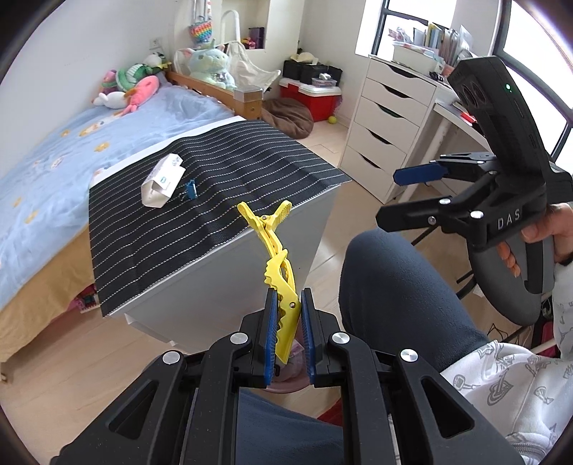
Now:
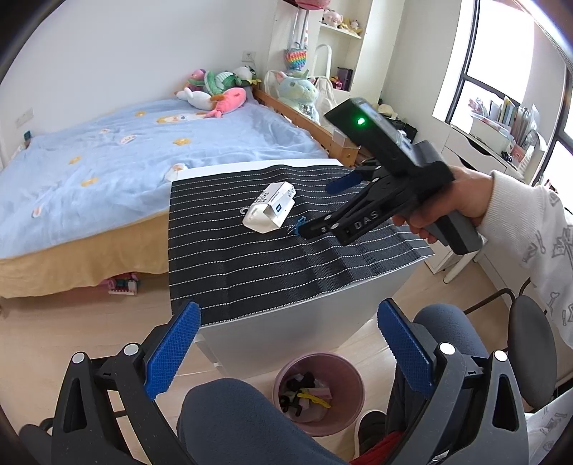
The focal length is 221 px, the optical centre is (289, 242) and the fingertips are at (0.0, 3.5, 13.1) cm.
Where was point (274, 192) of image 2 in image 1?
[159, 167]
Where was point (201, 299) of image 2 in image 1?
[116, 283]
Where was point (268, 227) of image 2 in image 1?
[162, 200]
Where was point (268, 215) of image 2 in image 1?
[157, 189]
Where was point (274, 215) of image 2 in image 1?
[161, 188]
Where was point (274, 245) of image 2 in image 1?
[171, 214]
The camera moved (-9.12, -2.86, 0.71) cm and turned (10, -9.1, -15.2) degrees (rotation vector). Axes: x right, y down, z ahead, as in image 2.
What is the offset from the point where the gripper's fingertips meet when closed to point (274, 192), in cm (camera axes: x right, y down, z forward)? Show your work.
Match in image 1: (159, 167)
Lens distortion: too large to triangulate
Depth by eye ≈ 29.5 cm
Right of the camera = (x − centre x) × depth ÷ focal length = (274 − 289) × 29.5 ÷ 221 = -2.0 cm
Down from the camera = (y − centre y) × depth ÷ focal length = (192 − 242) × 29.5 ÷ 221 = -6.7 cm
From the fingertips = (right, down, depth) − fingertips = (-2.0, -6.7, 29.5) − (0.0, 3.5, 13.1) = (-2.0, -10.2, 16.4) cm
Between the fingers? no
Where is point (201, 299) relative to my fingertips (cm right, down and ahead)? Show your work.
Match in image 1: (116, 283)
Lens distortion: too large to triangulate
Depth by eye ≈ 22.9 cm
Right of the camera ≈ -9.9 cm
Down from the camera ≈ 6.5 cm
From the fingertips = (right, down, depth) − fingertips = (-9.9, 6.5, 22.9) − (0.0, 3.5, 13.1) = (-9.9, 3.0, 9.8) cm
Between the fingers? no
